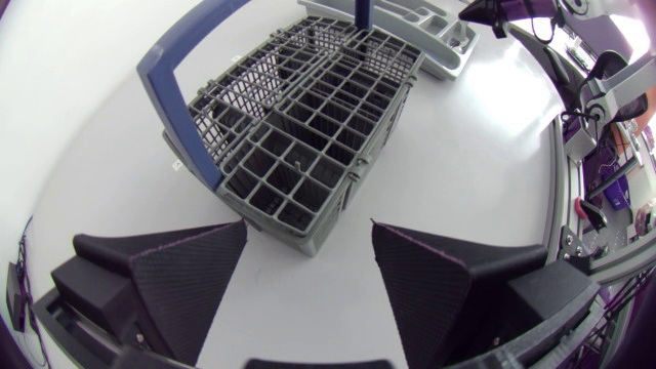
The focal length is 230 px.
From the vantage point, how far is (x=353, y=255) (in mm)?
227

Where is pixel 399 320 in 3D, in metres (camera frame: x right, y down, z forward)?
(0.029, 0.055, 0.066)

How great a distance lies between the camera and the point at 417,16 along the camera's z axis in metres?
0.393

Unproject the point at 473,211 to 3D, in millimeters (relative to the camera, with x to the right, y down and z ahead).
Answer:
(194, 56, 242)

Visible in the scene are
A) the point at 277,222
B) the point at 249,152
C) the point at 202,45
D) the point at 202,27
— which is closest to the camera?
the point at 202,27

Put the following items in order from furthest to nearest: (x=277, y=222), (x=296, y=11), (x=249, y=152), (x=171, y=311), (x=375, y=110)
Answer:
(x=296, y=11), (x=375, y=110), (x=249, y=152), (x=277, y=222), (x=171, y=311)

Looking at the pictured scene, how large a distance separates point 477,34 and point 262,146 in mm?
592

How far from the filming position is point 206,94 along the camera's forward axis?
0.174m

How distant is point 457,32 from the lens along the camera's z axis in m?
0.440

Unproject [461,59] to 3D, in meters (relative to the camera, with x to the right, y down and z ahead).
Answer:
(0.264, -0.198, 0.336)

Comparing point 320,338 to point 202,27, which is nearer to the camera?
point 202,27

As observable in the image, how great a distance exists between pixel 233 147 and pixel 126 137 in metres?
0.340

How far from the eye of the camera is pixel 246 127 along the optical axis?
15.3 cm

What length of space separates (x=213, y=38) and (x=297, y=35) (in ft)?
1.194

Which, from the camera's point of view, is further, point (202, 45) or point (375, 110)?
point (202, 45)

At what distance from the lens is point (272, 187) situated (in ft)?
0.436

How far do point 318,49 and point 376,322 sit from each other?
274mm

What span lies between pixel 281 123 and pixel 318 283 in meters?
0.159

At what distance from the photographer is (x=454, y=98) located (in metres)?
0.332

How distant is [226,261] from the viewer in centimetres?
8.3

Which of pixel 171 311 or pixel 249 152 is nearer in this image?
pixel 171 311

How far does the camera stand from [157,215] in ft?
0.814

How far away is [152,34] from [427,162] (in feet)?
2.189
